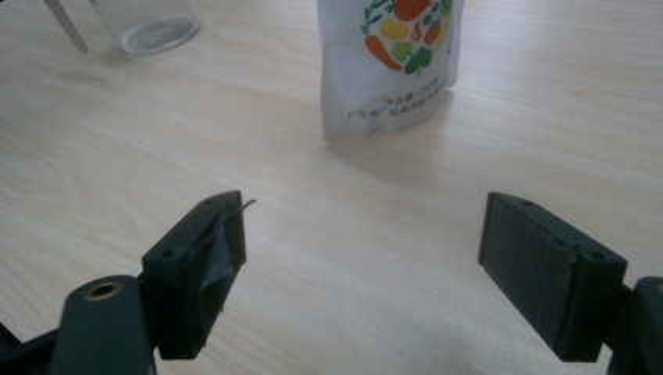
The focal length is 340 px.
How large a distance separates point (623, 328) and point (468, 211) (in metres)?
0.099

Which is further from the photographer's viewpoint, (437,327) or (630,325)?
(437,327)

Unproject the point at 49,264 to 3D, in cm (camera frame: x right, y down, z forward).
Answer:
(-14.5, 4.0, 17.4)

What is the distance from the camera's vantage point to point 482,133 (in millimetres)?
193

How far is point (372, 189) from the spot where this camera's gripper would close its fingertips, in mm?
62

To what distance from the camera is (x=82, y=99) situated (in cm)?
27.2

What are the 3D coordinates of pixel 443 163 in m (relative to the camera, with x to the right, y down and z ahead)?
(0.061, -0.013, 0.181)

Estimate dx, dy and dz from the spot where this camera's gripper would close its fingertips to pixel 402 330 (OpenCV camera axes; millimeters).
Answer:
(18, 45, 15)

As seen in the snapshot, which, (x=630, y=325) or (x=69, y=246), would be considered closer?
(x=630, y=325)

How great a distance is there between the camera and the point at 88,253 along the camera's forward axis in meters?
0.174

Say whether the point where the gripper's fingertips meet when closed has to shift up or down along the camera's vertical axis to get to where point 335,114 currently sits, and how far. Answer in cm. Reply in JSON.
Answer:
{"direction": "up", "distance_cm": 4.9}

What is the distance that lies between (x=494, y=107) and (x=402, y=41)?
0.284ft

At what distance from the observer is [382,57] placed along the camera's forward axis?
0.522 feet

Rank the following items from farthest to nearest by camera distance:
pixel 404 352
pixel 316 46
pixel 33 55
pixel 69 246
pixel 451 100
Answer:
1. pixel 33 55
2. pixel 316 46
3. pixel 451 100
4. pixel 69 246
5. pixel 404 352

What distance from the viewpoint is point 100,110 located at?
0.258 meters

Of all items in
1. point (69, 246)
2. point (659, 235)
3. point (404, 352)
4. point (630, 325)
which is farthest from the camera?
point (69, 246)

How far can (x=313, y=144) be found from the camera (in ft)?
0.649

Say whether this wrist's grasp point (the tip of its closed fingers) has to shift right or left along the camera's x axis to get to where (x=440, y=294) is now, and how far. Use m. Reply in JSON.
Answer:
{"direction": "right", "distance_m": 0.035}

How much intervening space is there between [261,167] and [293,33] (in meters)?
0.145

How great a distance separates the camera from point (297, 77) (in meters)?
0.241

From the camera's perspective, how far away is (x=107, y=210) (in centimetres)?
19.1

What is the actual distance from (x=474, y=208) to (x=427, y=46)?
0.265ft

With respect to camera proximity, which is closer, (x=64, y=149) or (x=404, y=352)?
(x=404, y=352)

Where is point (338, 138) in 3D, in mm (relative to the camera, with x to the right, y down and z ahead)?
(5, -29, 199)

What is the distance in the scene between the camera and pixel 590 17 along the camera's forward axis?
248 mm

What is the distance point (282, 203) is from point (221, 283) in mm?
97

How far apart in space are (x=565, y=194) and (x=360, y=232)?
0.330 ft
